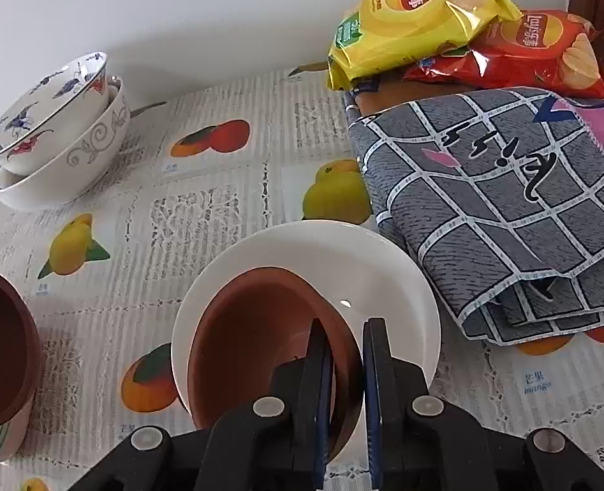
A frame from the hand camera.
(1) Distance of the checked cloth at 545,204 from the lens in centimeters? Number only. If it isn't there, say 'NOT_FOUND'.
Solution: 21.2
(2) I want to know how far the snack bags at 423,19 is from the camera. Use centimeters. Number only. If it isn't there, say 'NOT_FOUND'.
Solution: 28.3
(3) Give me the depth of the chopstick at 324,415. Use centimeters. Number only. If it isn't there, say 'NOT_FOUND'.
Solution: NOT_FOUND
